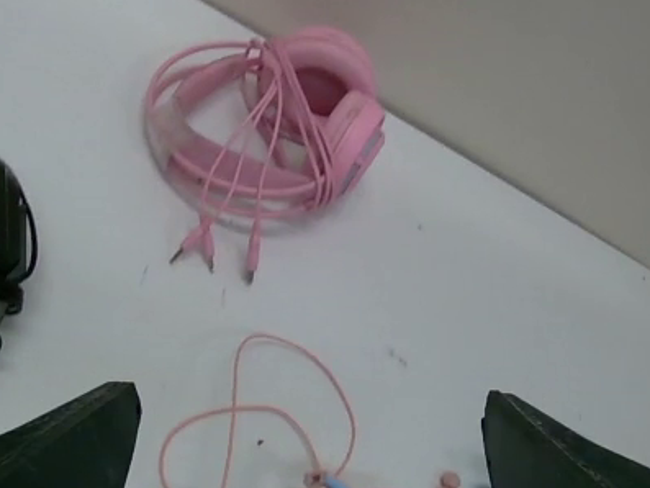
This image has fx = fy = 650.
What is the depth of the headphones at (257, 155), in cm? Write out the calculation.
Actual size ≈ 18.1 cm
Endpoints: (166, 174), (381, 130)
Size in the image = √((381 - 166)² + (174 - 130)²) = 219 px
Distance from the camera = focal length · actual size / size in the image = 650 · 18.1 / 219 = 53.7 cm
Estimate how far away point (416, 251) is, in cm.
66.5
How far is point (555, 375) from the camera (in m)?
0.719
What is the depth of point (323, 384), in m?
0.532
